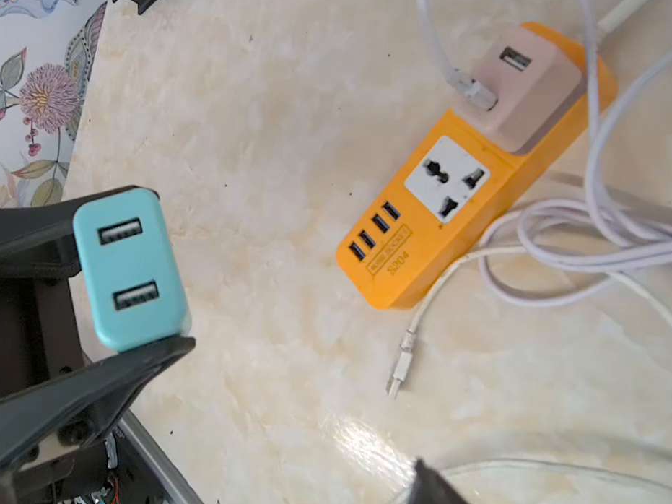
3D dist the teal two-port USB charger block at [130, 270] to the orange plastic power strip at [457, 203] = 8.0 in
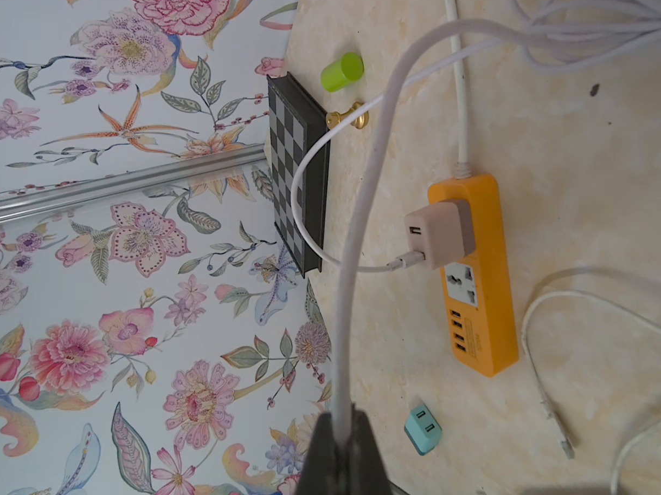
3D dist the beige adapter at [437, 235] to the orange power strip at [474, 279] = 2.2 in
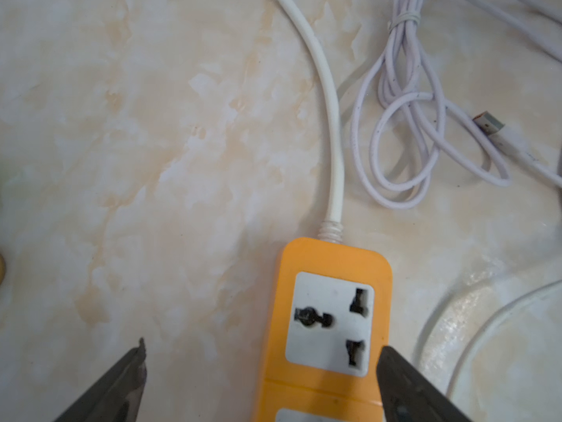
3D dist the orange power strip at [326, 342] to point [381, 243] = 2.7 in
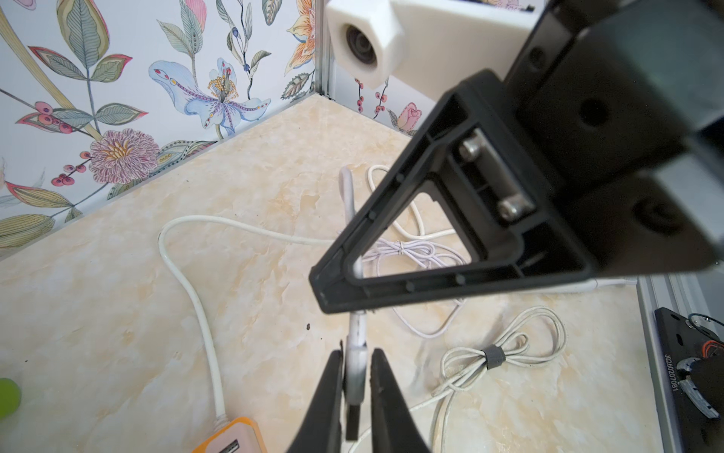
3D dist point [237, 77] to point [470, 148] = 21.3 in
